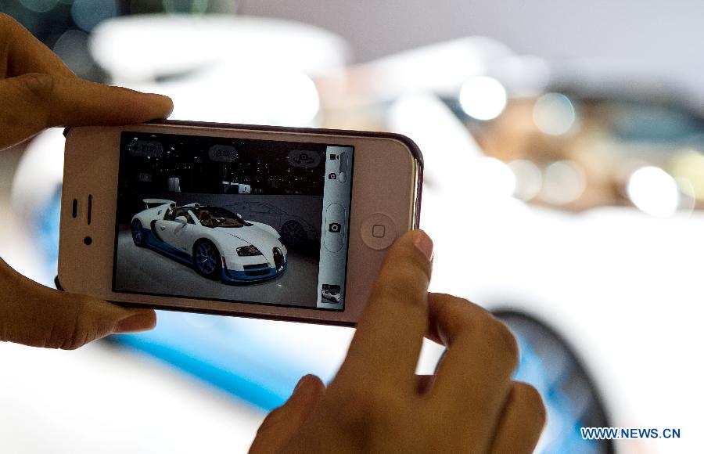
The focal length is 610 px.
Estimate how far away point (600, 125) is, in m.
0.272
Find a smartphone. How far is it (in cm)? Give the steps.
Pixel: (233, 217)
Edge pixels: (61, 217), (418, 214)
Span in the image = √((418 − 61)² + (217 − 214)²) = 357 px
Physical span ≈ 11.5 cm
Distance = focal length × physical span / span in the image = 610 × 11.5 / 357 = 19.6 cm
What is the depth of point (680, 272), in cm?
26.6
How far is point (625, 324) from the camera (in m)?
0.264
